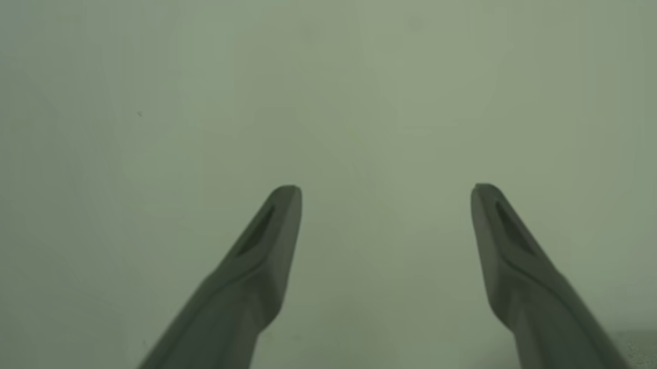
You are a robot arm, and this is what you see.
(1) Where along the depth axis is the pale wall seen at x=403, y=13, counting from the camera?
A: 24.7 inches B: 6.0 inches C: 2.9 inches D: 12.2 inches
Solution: D: 12.2 inches
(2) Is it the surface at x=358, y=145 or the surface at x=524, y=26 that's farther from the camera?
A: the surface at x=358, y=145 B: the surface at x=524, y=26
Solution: A: the surface at x=358, y=145
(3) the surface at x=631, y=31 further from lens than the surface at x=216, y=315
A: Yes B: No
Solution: A: Yes
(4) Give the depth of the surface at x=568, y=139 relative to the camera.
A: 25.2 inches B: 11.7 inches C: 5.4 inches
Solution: B: 11.7 inches
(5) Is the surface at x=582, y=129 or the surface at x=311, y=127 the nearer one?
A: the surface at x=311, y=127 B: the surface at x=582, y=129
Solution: B: the surface at x=582, y=129
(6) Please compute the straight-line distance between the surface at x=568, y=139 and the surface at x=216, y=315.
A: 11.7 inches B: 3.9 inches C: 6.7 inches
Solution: A: 11.7 inches
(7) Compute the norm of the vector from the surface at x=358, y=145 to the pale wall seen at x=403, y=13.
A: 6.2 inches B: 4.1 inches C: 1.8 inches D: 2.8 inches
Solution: B: 4.1 inches
